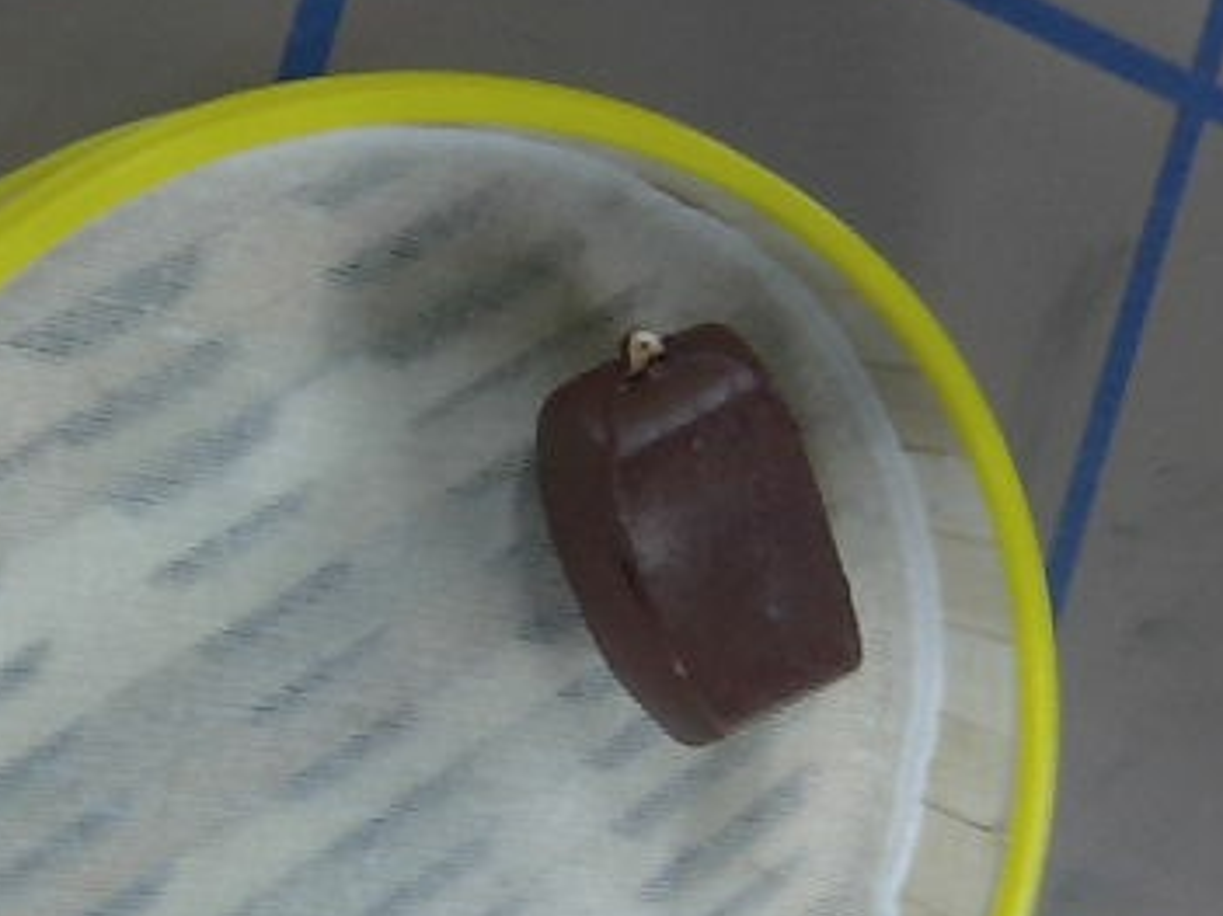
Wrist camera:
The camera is 33 cm above the work surface.
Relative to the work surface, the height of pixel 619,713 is 9 cm.
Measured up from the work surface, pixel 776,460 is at 11 cm.
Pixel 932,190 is 0 cm above the work surface.
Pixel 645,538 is 11 cm above the work surface.
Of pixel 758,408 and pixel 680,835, pixel 758,408 is higher.
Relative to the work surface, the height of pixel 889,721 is 9 cm.
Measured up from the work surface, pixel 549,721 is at 9 cm.
